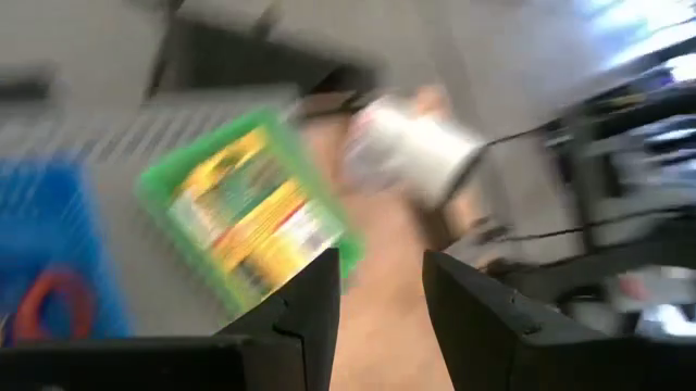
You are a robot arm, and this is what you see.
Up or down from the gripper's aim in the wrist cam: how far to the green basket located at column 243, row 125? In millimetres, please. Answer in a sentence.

From the hand camera's perspective, the green basket is offset from the gripper centerline by 18 mm up.

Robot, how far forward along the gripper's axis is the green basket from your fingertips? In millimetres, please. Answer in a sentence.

The fingertips would draw level with the green basket after a forward move of 165 mm.

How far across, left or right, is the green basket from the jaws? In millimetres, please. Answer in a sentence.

The side offset from the fingertips to the green basket works out to 90 mm to the left.

